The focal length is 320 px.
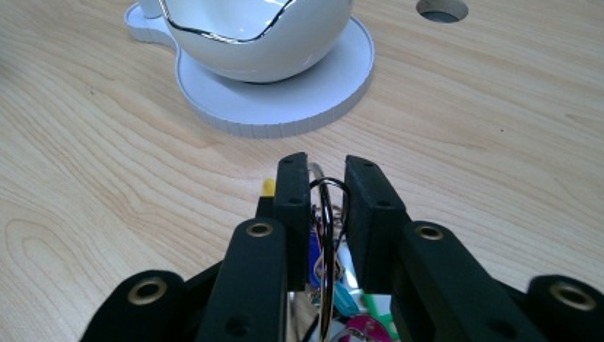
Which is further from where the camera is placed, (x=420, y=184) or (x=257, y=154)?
(x=257, y=154)

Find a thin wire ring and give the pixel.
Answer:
[326,237]

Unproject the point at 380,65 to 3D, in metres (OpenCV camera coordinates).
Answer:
(0.067, -0.092, 0.275)

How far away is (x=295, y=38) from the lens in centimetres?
19.1

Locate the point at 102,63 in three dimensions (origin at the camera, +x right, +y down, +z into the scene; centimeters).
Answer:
(-19.1, -10.3, 30.0)

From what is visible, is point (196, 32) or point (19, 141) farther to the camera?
point (19, 141)

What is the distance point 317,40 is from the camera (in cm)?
20.1

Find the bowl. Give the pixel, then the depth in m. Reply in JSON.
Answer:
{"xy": [254, 32], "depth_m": 0.189}

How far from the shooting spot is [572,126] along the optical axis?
227mm

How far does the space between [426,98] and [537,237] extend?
122 mm

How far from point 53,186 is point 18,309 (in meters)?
0.083

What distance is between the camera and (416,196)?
8.01 inches

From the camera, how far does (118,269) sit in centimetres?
18.9

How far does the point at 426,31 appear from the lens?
11.72 inches

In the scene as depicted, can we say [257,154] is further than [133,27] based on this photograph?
No

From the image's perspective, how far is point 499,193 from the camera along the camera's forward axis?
0.660 feet

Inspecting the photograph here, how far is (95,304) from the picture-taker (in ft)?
0.586

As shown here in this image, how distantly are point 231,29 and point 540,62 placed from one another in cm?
25.4

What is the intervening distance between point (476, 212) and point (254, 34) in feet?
0.567
